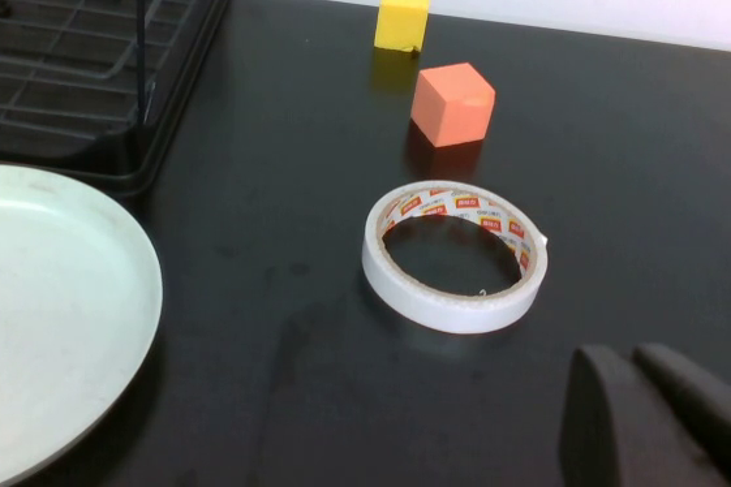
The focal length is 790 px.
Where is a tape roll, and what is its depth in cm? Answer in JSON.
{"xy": [446, 311], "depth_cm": 38.9}
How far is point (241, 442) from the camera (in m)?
0.340
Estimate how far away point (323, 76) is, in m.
0.563
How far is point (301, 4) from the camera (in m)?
0.636
